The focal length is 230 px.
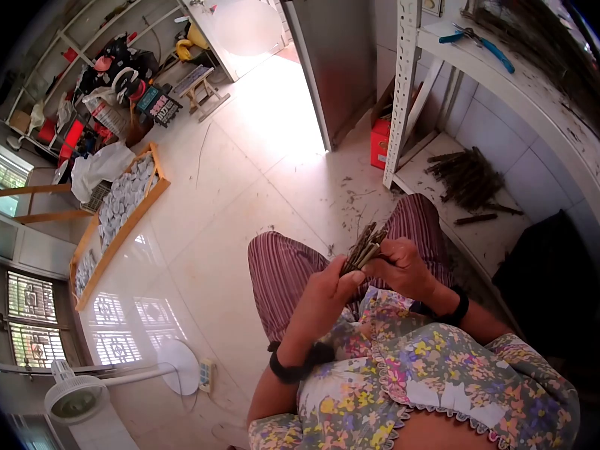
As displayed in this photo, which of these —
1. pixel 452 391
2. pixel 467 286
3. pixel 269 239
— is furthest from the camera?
pixel 467 286

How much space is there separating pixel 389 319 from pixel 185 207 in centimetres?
140.6

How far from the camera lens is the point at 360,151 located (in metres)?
1.204

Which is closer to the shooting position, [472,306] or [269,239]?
[472,306]

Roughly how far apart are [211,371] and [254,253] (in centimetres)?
89.2

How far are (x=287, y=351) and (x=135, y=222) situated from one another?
1792 mm

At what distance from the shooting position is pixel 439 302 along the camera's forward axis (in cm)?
26.3

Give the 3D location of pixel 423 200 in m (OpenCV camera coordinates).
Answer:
(0.335, -0.071, 0.563)

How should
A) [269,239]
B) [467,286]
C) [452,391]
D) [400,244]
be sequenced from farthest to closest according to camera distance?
1. [467,286]
2. [269,239]
3. [400,244]
4. [452,391]

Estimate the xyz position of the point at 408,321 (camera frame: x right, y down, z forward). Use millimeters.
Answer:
(158, 140, 289)

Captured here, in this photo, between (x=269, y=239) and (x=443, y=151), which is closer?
(x=269, y=239)

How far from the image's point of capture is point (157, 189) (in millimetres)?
1463

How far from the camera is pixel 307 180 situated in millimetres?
1199

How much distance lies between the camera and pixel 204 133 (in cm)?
155.8

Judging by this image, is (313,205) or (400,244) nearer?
(400,244)

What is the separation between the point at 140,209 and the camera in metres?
1.450

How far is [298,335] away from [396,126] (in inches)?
26.94

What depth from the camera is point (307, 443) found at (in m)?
0.167

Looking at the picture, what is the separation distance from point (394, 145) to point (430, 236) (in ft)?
1.381

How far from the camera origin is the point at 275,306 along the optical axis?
1.615 feet

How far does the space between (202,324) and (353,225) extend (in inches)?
36.95

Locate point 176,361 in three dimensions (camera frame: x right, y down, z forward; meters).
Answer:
(-0.737, 0.785, 1.037)

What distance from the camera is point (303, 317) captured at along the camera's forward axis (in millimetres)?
260
